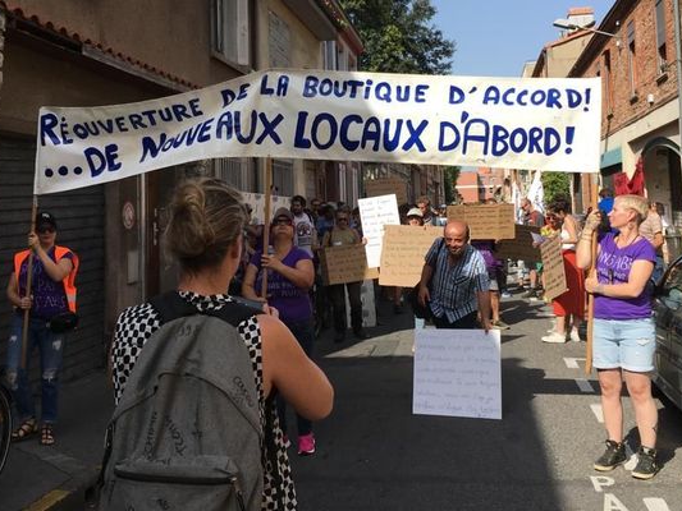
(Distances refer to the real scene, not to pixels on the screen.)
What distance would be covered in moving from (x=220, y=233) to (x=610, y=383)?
3.53 m

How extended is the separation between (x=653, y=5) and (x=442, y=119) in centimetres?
1597

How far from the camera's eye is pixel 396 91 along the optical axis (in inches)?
183

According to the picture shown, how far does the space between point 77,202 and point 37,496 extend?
13.8 feet

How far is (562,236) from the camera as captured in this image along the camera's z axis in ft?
29.4

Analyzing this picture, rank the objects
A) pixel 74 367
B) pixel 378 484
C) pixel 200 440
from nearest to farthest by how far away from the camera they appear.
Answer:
pixel 200 440 < pixel 378 484 < pixel 74 367

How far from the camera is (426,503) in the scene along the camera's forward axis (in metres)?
4.09

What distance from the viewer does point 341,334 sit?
9633 mm

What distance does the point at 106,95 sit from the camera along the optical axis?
817cm

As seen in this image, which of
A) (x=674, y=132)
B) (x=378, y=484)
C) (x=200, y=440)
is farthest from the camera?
(x=674, y=132)

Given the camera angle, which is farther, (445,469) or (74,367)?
(74,367)

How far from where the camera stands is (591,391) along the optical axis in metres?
6.52

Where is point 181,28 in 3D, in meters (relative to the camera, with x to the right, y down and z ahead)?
(-2.37, -3.36, 9.93)

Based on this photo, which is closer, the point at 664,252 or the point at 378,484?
the point at 378,484

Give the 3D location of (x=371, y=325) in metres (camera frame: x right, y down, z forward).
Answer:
(0.49, 1.11, 10.65)

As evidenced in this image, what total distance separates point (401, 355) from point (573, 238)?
2840 mm

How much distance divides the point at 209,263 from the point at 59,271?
3778mm

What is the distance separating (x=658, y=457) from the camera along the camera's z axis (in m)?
4.72

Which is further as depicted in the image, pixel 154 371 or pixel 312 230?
pixel 312 230

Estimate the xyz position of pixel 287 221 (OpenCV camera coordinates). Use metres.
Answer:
(-0.41, -0.26, 5.07)

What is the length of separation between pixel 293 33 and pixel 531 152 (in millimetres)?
13306

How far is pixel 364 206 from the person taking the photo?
32.4 ft

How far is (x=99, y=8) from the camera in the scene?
7.79 meters
